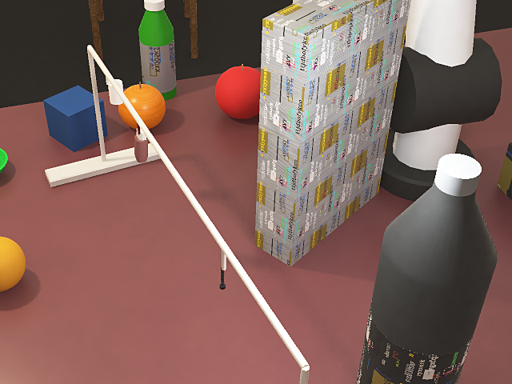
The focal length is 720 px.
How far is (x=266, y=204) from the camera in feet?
2.771

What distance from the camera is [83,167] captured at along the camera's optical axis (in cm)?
99.6

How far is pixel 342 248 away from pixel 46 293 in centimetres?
35.9

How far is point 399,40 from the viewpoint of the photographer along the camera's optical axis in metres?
0.835

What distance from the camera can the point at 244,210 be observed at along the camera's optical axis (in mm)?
951

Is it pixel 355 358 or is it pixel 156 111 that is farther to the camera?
pixel 156 111

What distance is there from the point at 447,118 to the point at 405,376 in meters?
0.413

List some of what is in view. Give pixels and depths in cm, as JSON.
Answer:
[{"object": "plug", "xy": [141, 147], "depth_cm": 79.5}, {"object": "cube", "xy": [74, 118], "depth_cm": 101.5}]

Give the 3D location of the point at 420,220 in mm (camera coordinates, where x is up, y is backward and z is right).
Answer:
(-21, -534, 122)

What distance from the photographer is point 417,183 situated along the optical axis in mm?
955

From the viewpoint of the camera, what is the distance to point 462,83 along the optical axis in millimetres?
889

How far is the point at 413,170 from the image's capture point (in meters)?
0.972

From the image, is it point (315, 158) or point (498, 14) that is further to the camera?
point (498, 14)

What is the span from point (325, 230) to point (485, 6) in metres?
2.835

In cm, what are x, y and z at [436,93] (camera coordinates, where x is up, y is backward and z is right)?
(12.1, -88.1, 22.0)

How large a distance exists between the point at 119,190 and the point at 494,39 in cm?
79.4

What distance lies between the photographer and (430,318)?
0.552m
